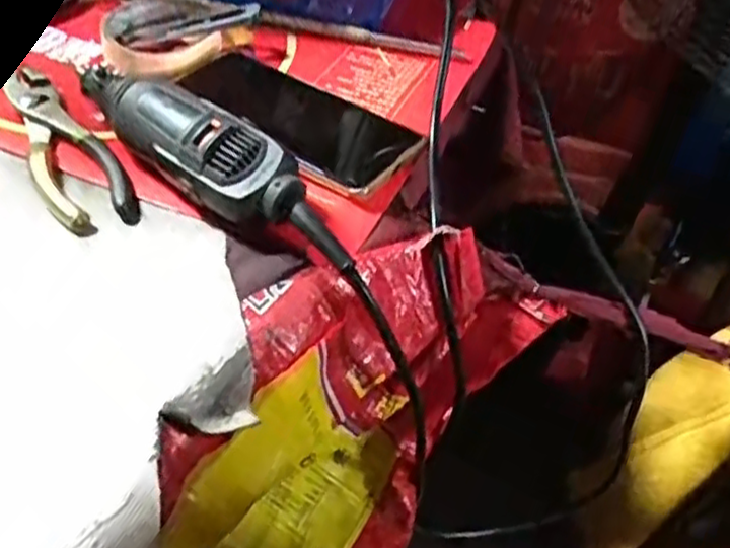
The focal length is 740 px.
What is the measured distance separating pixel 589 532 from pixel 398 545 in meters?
0.31

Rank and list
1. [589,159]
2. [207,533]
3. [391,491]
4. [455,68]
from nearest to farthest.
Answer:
[207,533], [391,491], [455,68], [589,159]

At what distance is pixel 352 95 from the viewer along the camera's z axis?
50.5cm

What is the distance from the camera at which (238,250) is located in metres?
0.39

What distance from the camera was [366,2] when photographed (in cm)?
54.3

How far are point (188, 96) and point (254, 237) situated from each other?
0.304 feet

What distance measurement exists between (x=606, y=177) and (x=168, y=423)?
660mm

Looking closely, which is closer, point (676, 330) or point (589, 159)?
point (676, 330)

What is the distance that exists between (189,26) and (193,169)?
0.20 metres

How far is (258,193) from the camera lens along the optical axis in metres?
0.38

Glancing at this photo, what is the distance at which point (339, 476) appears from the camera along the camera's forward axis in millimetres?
499

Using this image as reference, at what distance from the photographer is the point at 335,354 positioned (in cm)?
39.5

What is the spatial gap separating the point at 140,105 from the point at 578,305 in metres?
0.30

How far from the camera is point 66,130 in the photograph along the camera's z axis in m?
0.44

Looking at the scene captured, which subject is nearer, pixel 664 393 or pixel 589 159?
pixel 664 393

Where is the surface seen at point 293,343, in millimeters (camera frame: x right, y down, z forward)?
(-36, 35, 369)

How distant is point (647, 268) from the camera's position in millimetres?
846

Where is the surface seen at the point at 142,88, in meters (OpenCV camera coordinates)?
(-0.125, -0.104, 0.416)

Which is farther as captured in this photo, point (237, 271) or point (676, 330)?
point (676, 330)

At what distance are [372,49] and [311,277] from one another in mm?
238

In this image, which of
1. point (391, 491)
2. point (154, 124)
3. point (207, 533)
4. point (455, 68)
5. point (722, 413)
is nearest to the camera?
point (207, 533)

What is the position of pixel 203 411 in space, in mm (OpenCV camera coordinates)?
(-71, 60, 326)

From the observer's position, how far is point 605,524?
0.71 meters
